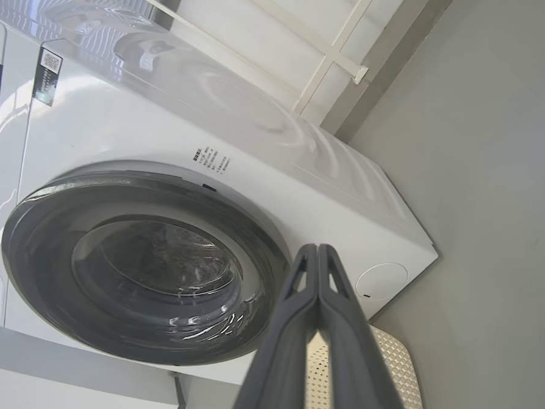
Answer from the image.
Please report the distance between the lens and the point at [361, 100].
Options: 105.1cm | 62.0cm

105.1cm

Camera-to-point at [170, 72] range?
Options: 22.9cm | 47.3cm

47.3cm

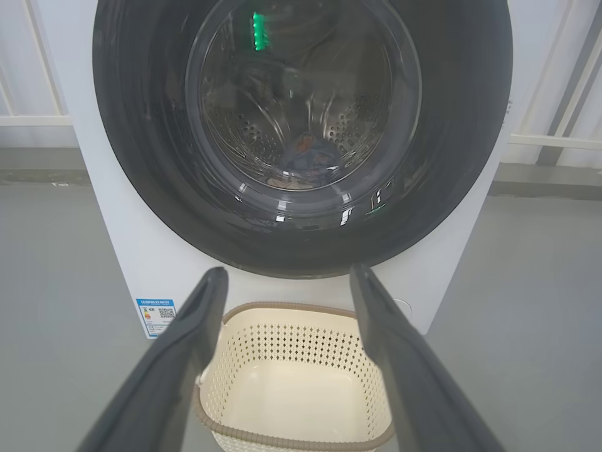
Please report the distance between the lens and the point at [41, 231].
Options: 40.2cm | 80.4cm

80.4cm

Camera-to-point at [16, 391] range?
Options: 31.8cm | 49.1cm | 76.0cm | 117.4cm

49.1cm

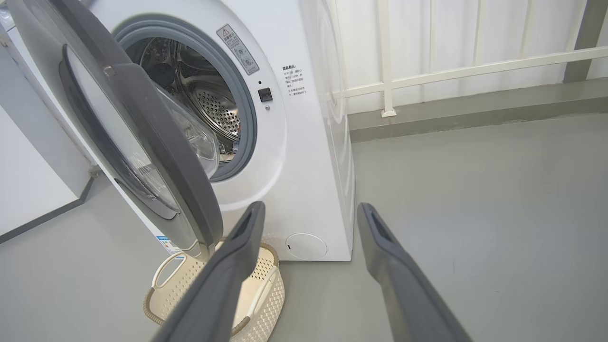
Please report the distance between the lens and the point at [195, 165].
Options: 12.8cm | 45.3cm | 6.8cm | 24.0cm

24.0cm

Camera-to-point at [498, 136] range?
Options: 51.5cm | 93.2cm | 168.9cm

93.2cm

